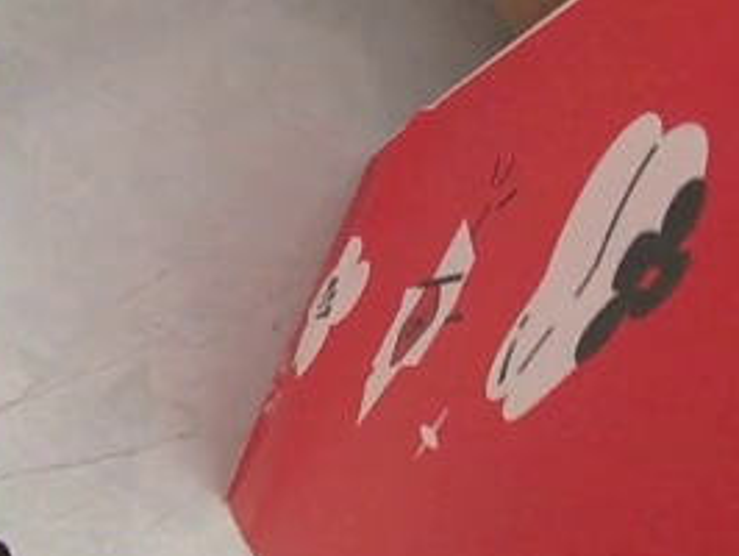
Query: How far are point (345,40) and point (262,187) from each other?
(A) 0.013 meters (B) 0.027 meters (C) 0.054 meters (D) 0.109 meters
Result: (C) 0.054 meters
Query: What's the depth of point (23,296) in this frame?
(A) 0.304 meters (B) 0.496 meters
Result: (A) 0.304 meters
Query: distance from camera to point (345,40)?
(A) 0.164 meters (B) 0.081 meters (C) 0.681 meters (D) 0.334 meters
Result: (D) 0.334 meters
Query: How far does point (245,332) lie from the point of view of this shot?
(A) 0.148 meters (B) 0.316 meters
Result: (B) 0.316 meters
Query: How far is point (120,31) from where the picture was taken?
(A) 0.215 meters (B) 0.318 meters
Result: (B) 0.318 meters
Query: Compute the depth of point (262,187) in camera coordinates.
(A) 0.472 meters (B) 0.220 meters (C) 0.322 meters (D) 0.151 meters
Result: (C) 0.322 meters
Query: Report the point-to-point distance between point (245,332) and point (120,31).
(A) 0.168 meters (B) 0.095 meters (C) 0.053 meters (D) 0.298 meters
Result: (B) 0.095 meters
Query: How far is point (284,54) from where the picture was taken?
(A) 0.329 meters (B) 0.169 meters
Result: (A) 0.329 meters
